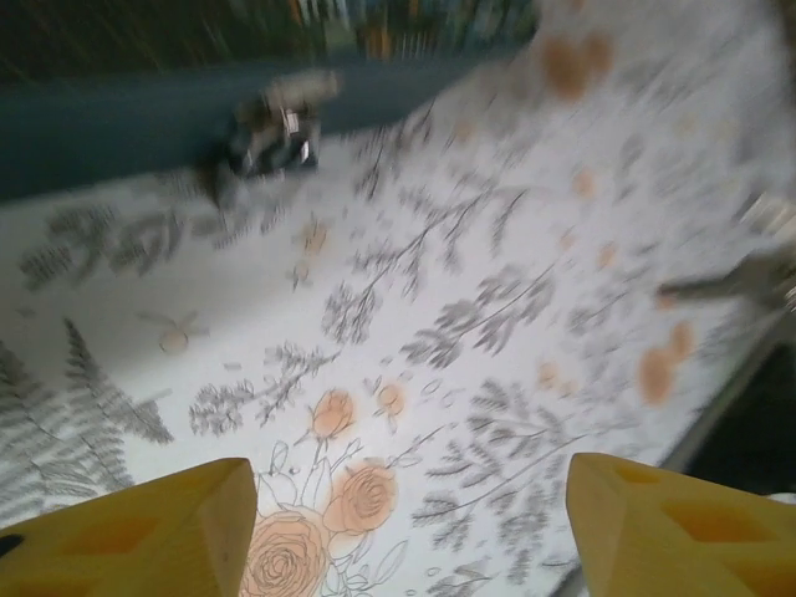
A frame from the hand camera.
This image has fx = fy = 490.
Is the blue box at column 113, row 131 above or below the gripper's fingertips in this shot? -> Above.
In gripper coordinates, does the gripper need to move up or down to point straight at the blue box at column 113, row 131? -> Up.
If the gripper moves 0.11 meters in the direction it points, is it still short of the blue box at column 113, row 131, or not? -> No.
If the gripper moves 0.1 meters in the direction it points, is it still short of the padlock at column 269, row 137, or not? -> No.
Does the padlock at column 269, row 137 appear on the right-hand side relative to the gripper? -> No.
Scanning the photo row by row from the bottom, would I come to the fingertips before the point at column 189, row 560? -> No.
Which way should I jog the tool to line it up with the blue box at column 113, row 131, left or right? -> left
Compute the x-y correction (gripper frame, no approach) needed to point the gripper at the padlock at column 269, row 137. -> Left: 0.041 meters / up: 0.053 meters.
